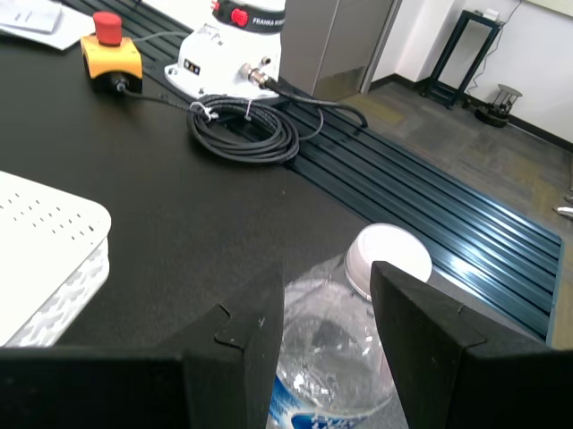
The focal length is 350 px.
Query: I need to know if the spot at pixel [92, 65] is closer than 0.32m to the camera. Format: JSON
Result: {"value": false}
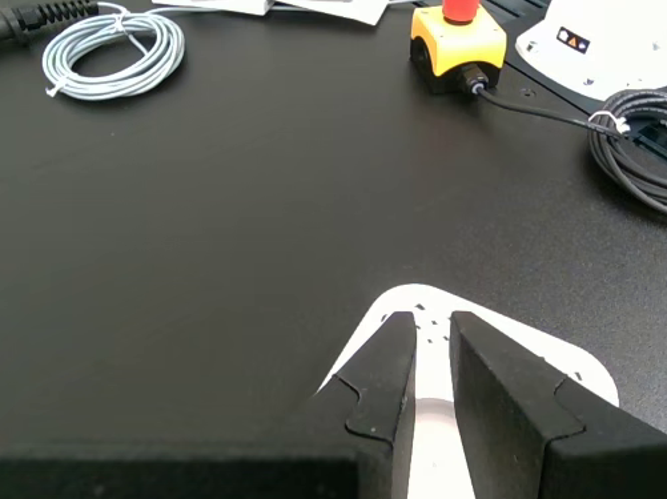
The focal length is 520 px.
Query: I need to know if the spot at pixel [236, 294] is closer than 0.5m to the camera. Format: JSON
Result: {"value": true}
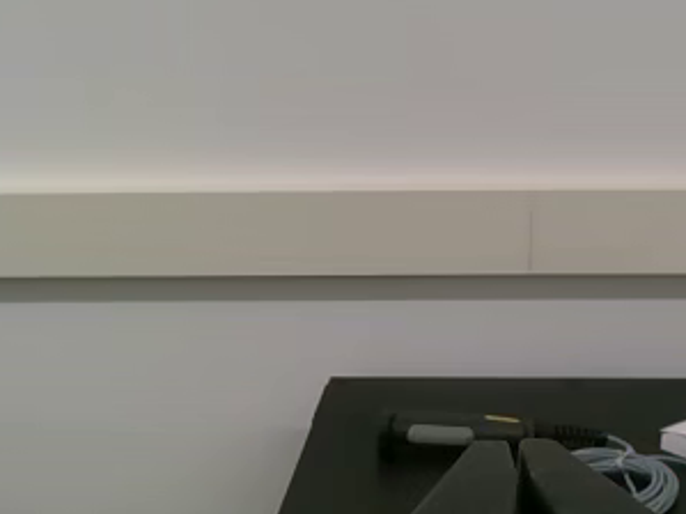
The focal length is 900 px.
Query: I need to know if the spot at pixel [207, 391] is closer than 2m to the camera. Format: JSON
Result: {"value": true}
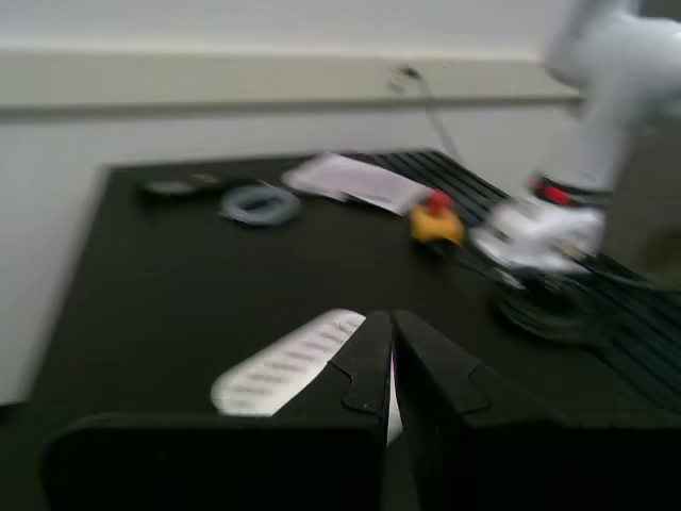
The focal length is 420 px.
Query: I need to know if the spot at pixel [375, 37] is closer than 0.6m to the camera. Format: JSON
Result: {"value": false}
